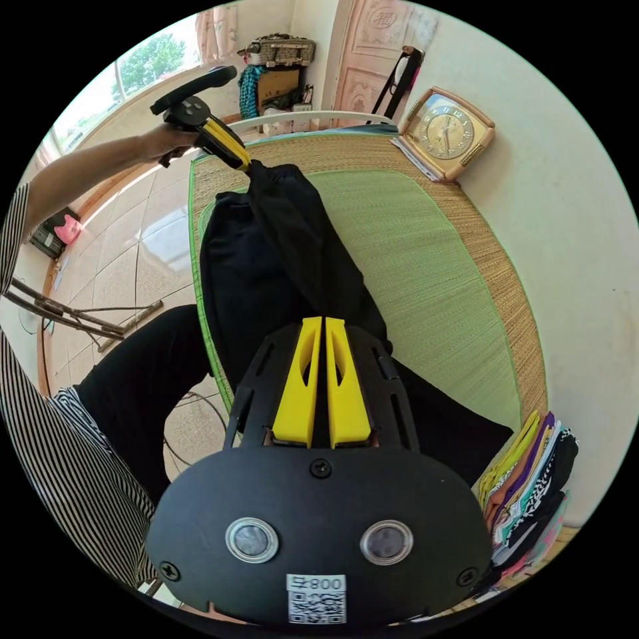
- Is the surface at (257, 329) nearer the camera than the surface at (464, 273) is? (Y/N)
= Y
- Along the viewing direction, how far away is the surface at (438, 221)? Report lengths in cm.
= 36.8
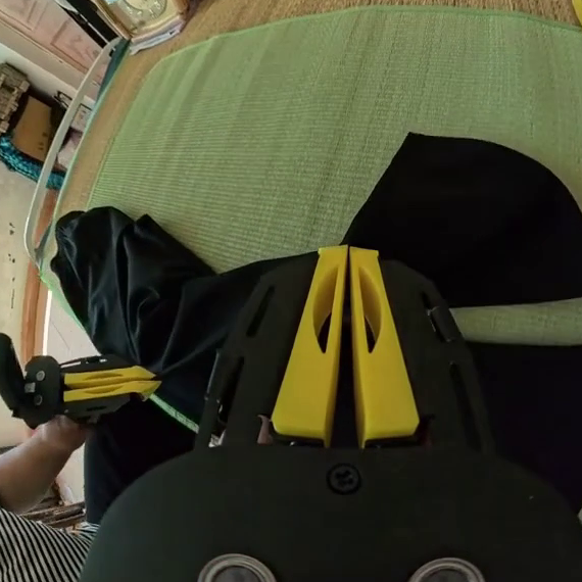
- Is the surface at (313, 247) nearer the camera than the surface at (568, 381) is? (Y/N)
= N
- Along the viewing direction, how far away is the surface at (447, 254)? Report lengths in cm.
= 19.5
